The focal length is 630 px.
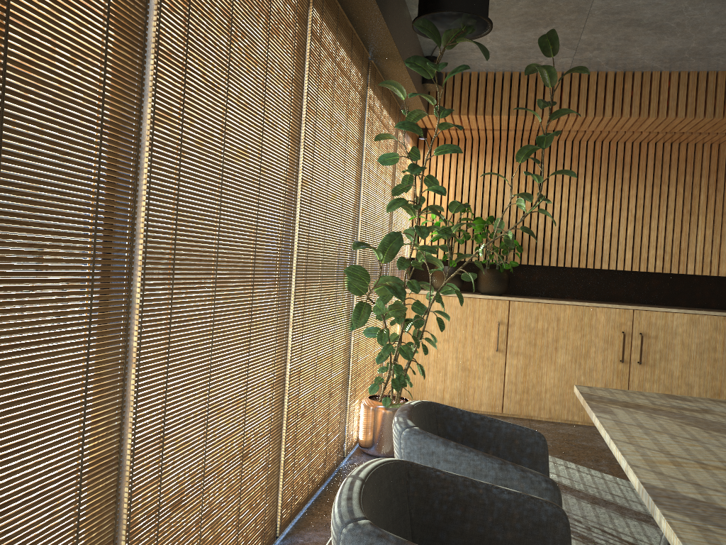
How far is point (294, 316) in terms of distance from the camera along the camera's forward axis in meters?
3.37

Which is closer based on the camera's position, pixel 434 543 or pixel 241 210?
pixel 434 543

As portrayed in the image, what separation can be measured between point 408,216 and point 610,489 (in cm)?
368

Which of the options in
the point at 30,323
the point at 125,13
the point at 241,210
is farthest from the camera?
the point at 241,210

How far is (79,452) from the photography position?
1669 millimetres

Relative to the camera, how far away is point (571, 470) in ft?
16.2

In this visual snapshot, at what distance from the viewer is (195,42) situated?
213 centimetres

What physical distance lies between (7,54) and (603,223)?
22.5ft

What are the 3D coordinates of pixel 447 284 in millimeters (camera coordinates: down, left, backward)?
(98, -713, -5291)

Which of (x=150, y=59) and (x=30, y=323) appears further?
(x=150, y=59)

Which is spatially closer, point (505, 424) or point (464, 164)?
point (505, 424)

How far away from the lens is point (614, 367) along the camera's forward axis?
6.45 meters

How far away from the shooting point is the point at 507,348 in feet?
21.9

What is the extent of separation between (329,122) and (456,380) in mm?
3847

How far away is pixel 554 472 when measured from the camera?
4871 millimetres

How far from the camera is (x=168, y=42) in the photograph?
6.46 ft

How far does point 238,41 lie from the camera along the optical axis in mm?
2468

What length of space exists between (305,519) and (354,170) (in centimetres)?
232

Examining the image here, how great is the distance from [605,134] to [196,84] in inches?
220

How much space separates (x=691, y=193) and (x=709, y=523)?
6.35 m

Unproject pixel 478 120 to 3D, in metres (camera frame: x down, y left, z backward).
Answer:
(-1.55, -1.18, -6.45)

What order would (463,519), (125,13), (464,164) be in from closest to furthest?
(125,13) < (463,519) < (464,164)

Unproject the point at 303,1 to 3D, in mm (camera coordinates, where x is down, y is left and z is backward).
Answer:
(-1370, 303, -3177)
